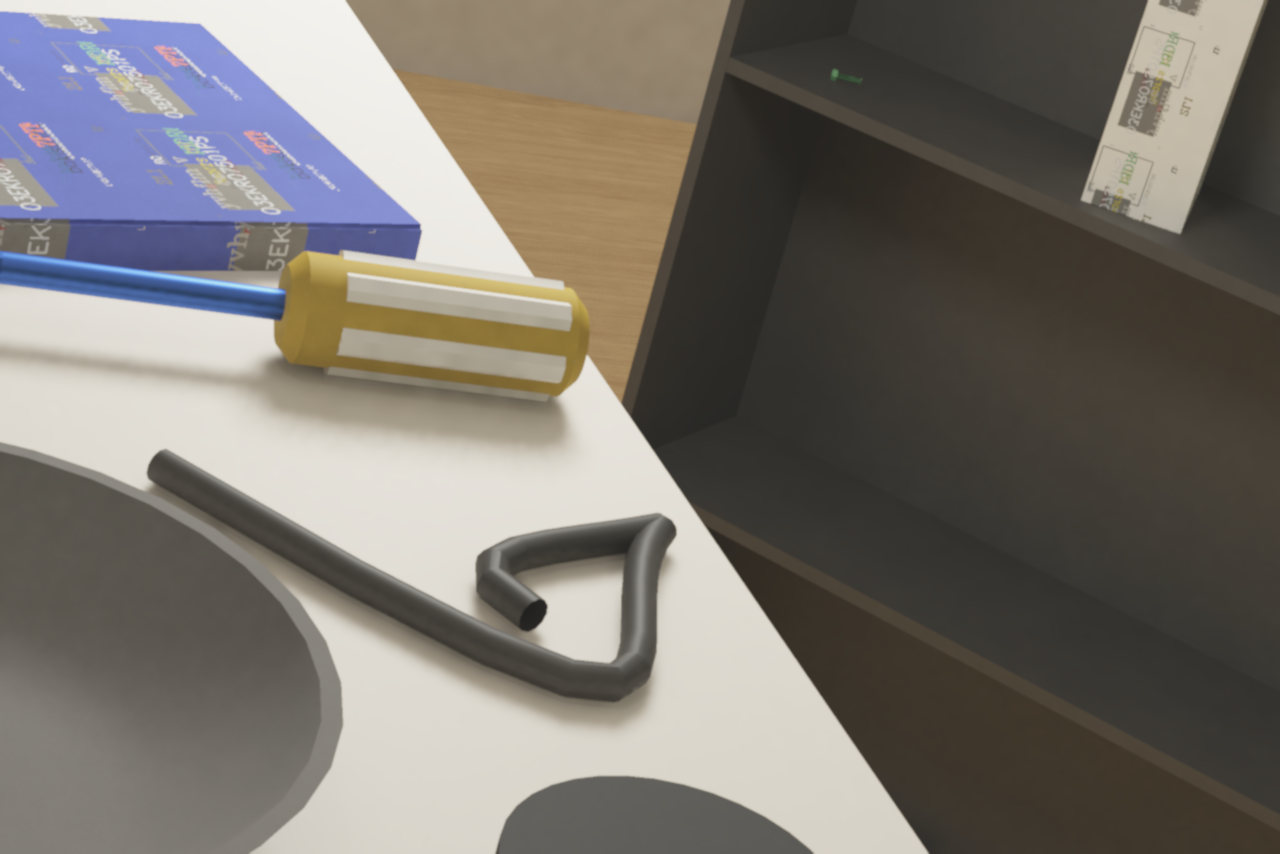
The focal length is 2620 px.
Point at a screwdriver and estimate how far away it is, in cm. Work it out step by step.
Position in the image: (372, 317)
Edge pixels: (286, 358), (299, 255)
Span in pixels = √((299 − 286)² + (358 − 255)²) = 104 px
Physical span ≈ 2.0 cm
Depth = focal length × physical span ÷ span in pixels = 2620 × 2.0 ÷ 104 = 50.4 cm
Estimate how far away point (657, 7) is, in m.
3.422
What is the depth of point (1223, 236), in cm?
155.4
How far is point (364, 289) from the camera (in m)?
0.491
